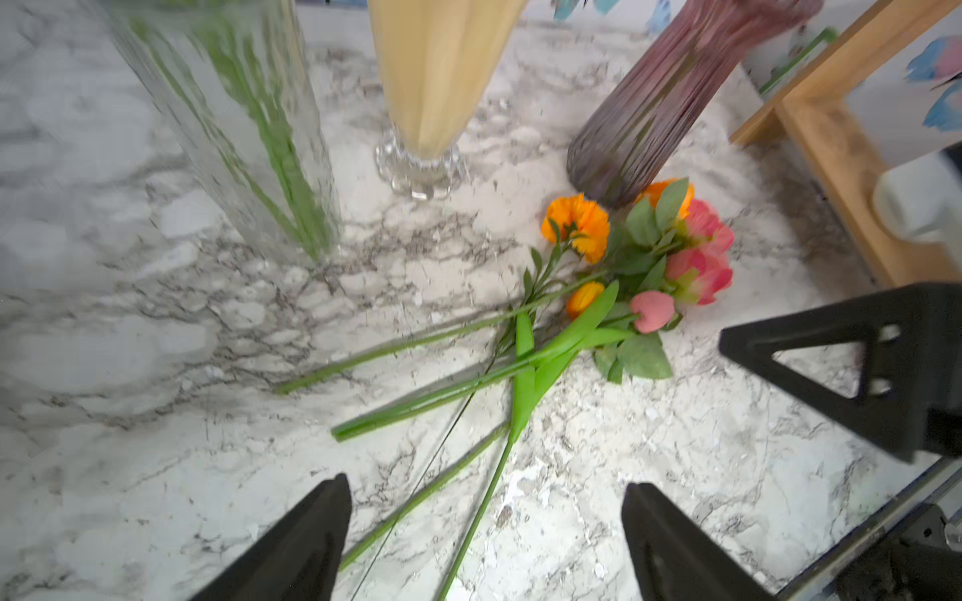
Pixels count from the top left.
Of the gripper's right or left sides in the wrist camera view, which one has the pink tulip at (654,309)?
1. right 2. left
1.
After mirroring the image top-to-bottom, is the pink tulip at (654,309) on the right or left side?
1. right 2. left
1.
